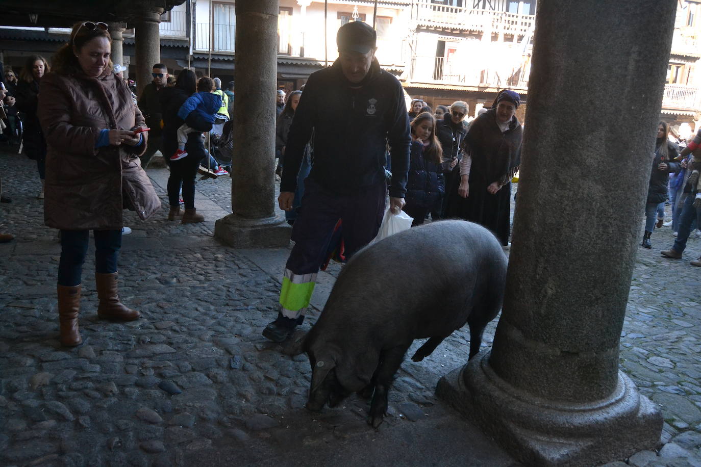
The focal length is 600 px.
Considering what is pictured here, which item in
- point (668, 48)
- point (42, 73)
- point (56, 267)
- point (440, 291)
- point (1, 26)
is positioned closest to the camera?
point (668, 48)

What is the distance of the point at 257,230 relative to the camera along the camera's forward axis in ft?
21.0

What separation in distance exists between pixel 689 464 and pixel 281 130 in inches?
275

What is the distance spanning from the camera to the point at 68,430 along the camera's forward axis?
2.78 metres

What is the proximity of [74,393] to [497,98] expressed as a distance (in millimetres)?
4787

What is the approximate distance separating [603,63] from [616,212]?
64 cm

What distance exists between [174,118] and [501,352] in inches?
224

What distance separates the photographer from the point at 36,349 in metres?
3.60

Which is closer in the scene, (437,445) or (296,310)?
(437,445)

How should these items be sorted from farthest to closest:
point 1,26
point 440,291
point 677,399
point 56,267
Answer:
point 1,26 > point 56,267 > point 677,399 > point 440,291

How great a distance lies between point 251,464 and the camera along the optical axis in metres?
2.62

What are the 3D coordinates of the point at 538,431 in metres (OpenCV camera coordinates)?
(0.86, 0.91, 2.75)

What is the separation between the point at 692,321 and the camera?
5.22m

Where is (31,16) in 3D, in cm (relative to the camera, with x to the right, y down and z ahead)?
(-783, -533, 1470)

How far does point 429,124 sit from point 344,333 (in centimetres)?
455

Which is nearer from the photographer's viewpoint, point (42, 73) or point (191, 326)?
point (191, 326)

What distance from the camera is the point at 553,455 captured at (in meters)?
2.66

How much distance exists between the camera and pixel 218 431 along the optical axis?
9.40 ft

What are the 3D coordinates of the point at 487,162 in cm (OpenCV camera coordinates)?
(145, -75, 633)

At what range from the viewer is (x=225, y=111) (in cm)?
1227

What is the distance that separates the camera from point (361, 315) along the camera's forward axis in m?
2.83

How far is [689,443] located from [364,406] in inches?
65.0

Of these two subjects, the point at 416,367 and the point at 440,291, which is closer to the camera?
the point at 440,291
